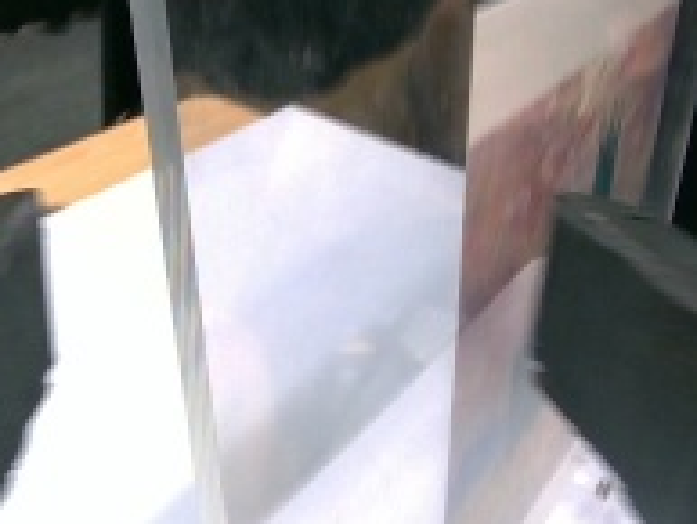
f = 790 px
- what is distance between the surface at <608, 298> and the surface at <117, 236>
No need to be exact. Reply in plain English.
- The distance is about 43 cm.
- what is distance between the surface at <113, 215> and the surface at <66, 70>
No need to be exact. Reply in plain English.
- The distance is about 218 cm.
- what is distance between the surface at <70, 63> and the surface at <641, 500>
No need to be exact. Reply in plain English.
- The distance is about 271 cm.
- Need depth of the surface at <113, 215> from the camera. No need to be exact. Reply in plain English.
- Maybe 51 cm.
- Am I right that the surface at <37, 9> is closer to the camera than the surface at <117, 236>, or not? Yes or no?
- No
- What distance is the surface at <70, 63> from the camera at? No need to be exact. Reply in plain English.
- Roughly 253 cm.
